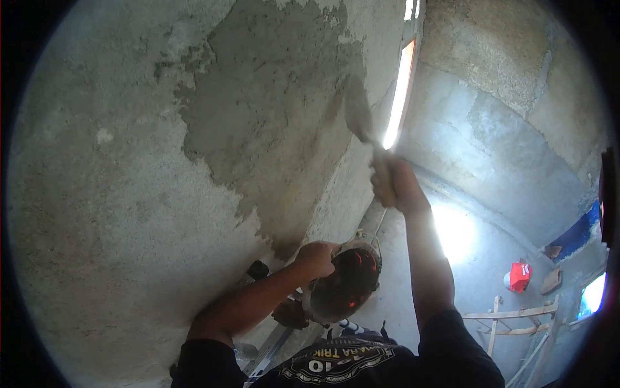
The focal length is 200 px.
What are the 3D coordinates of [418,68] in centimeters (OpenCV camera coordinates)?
(116.9, -139.8, 158.0)

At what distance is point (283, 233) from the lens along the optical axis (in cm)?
51.0

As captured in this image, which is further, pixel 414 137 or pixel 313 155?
pixel 414 137

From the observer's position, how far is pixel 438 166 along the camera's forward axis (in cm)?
227.7

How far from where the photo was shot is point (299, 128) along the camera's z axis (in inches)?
13.44

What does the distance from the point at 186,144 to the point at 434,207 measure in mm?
2824

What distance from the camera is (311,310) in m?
0.500

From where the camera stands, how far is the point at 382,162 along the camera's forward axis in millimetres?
359

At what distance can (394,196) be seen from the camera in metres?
0.355

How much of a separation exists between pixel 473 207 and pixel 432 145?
3.429ft

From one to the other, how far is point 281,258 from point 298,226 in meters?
0.115

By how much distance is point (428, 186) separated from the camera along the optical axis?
242.9 centimetres

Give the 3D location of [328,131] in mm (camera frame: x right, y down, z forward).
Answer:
(45, -157, 455)

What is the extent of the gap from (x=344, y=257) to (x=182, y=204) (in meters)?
0.604

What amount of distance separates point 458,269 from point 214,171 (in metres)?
2.709

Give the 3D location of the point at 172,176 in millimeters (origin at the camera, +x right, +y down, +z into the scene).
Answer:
(-144, -23, 172)

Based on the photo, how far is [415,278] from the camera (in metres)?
0.350

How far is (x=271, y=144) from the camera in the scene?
11.82 inches

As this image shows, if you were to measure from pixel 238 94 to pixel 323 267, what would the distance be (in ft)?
1.254
